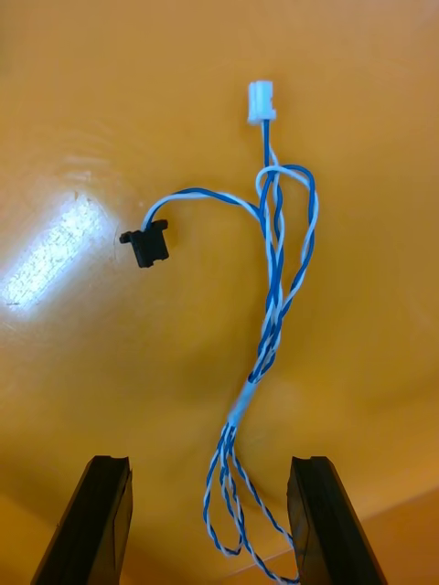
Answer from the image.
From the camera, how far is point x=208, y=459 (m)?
0.142 m
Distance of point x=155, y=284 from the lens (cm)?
11.1 cm
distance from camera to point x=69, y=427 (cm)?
14.3 cm
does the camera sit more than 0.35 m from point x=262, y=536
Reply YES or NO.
NO
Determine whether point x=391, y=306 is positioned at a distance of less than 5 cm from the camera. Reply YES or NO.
NO
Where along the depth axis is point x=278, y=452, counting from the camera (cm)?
13.6 cm
